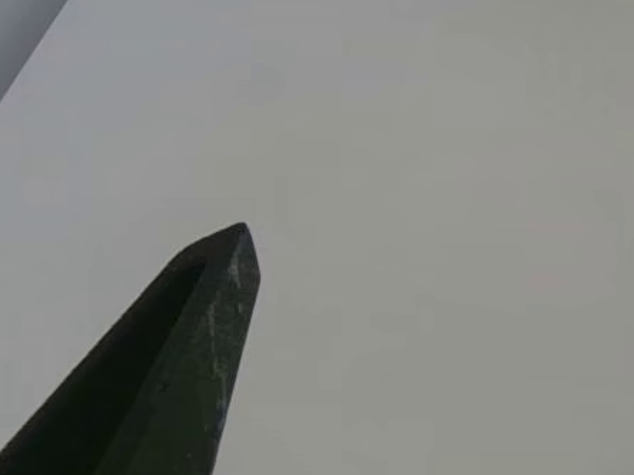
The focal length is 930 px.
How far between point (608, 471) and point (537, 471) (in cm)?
1.6

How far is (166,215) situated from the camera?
323mm

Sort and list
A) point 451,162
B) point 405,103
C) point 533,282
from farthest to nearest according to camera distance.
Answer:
point 405,103, point 451,162, point 533,282

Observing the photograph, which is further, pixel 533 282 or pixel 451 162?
pixel 451 162

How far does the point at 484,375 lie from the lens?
228 millimetres

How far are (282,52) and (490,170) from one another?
0.13 metres

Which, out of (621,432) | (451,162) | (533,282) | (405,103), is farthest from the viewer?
(405,103)

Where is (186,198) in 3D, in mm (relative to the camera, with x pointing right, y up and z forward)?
(-41, 13, 327)

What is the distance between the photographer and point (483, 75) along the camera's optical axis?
1.084 ft

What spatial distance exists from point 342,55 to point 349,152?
66 millimetres

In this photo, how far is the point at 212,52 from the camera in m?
0.40

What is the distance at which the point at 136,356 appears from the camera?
97 mm

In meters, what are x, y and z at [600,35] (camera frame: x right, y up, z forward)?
(0.103, 0.074, 0.327)

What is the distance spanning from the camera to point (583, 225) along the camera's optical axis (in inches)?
10.12

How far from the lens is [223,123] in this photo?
35.7 cm

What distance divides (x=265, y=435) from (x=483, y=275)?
0.07m

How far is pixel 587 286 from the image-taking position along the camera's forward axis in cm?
23.8

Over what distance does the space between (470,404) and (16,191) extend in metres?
0.21

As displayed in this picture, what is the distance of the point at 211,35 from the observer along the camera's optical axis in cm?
41.6

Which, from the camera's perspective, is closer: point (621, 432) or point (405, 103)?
point (621, 432)

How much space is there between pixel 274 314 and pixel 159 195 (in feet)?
0.27

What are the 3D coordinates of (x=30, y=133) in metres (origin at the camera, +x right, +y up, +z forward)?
(-0.107, 0.040, 0.394)

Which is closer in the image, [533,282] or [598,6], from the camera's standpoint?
[533,282]
